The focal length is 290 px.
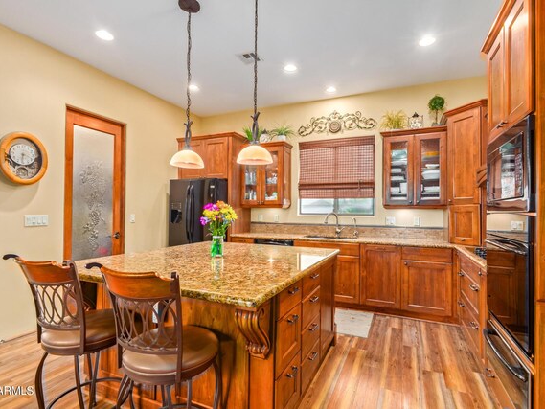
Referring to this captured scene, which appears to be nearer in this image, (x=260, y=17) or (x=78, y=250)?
(x=260, y=17)

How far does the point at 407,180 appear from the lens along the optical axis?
394 cm

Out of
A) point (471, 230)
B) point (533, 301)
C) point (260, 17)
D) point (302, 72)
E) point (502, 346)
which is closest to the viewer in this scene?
point (533, 301)

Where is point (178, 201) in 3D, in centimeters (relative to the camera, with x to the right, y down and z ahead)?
(-148, -4, 465)

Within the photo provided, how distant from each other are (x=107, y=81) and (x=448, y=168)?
450cm

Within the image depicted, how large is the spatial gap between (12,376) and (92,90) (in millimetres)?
3136

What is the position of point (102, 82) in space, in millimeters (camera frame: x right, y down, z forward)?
(-2223, -1585, 3842)

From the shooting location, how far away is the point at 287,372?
173 centimetres

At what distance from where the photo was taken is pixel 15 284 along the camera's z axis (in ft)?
9.85

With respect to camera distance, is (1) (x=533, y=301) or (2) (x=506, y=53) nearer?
(1) (x=533, y=301)

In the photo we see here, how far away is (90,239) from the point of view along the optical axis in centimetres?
376

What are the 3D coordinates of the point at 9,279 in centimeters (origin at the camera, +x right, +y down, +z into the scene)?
(-264, 75, 295)

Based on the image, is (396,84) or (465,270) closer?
(465,270)

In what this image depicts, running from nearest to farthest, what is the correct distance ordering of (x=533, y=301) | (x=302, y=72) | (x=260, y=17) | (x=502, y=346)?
1. (x=533, y=301)
2. (x=502, y=346)
3. (x=260, y=17)
4. (x=302, y=72)

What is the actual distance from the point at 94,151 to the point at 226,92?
2.03 metres

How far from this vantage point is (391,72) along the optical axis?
3.78 metres

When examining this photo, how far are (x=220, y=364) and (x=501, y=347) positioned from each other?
1606 mm

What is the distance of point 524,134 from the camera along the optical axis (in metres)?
1.37

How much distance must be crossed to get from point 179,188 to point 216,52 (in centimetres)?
214

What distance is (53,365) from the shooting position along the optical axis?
2469mm

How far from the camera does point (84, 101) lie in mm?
3629

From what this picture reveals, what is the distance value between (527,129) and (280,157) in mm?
3526

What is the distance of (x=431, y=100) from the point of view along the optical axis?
401 centimetres
